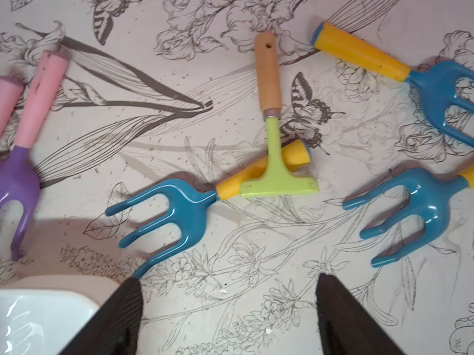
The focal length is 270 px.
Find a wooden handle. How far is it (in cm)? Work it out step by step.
Position in the image: (267, 62)
Opposite edges: (265, 32), (271, 115)
Size in the image = √((271 − 265)² + (115 − 32)²) = 83 px
Physical size ≈ 8.4 cm
Depth = focal length × physical size ÷ size in the image = 270 × 8.4 ÷ 83 = 27.3 cm
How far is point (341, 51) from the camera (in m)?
0.28
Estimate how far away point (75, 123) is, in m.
0.31
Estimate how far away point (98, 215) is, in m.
0.30
